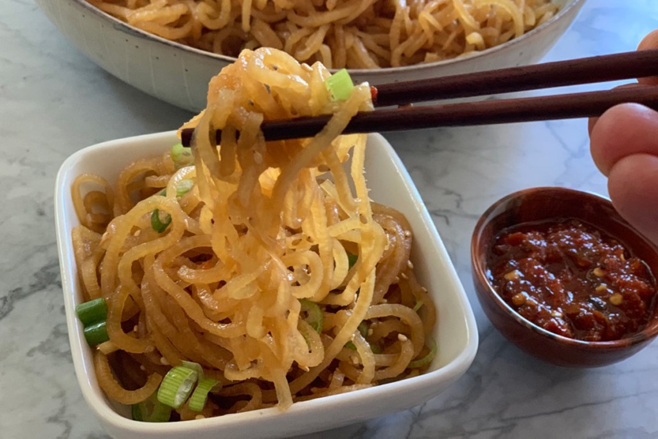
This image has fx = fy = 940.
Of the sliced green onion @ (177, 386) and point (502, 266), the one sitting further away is point (502, 266).
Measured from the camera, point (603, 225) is 34.8 centimeters away.
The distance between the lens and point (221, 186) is 26.7 centimeters.
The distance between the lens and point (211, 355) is 29.1 centimeters.
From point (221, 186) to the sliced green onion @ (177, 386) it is 6.2 centimeters.
